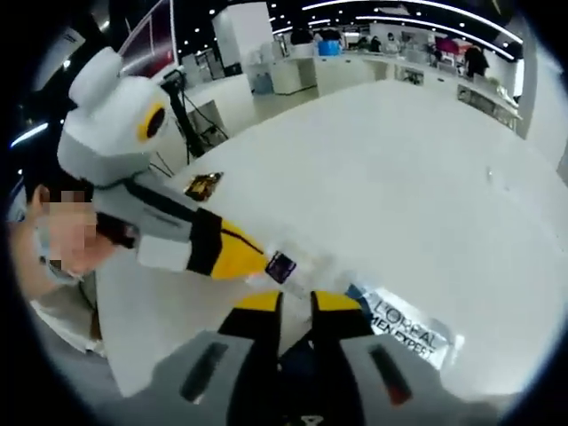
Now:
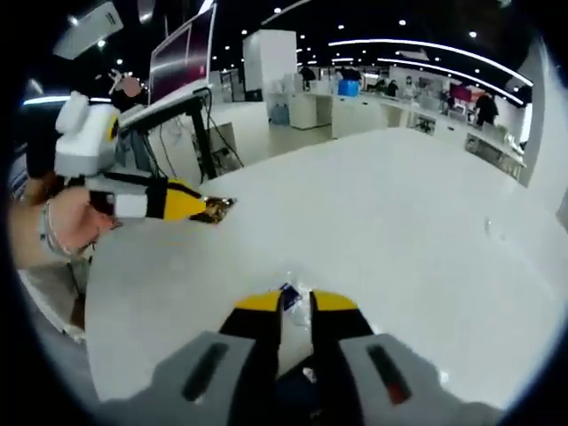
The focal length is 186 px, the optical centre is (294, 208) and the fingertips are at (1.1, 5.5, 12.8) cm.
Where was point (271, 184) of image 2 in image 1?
[257, 151]
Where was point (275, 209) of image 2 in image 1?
[263, 175]
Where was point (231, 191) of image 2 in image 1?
[217, 166]
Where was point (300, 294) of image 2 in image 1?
[295, 262]
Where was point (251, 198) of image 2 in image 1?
[239, 170]
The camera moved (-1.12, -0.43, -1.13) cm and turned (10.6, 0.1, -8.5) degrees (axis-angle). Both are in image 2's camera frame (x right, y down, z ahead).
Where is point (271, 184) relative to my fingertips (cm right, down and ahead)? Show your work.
In image 1: (257, 151)
Lens distortion: small
Without the rotation = (257, 151) rotated by (-10.6, -0.1, 8.5) degrees = (264, 182)
Disparity in x = 264 - 271 = -7 px, too small to triangulate
Depth ≈ 31.5 cm
Right of the camera ≈ -4.0 cm
Down from the camera ≈ -4.2 cm
From the fingertips = (right, down, depth) - fingertips = (-4.0, -4.2, 31.5) - (1.1, 5.5, 12.8) = (-5.1, -9.7, 18.7) cm
Between the fingers? no
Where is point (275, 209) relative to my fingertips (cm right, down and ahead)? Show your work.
In image 1: (263, 175)
Lens distortion: small
Without the rotation = (263, 175) rotated by (-10.6, -0.1, 8.5) degrees = (266, 205)
Disparity in x = 266 - 275 = -9 px, too small to triangulate
Depth ≈ 25.7 cm
Right of the camera = (x - centre x) * depth / focal length = (275 - 294) * 25.7 / 186 = -2.6 cm
Down from the camera = (y - centre y) * depth / focal length = (209 - 208) * 25.7 / 186 = 0.1 cm
From the fingertips = (right, down, depth) - fingertips = (-2.6, 0.1, 25.7) - (1.1, 5.5, 12.8) = (-3.7, -5.4, 12.9) cm
Between the fingers? no
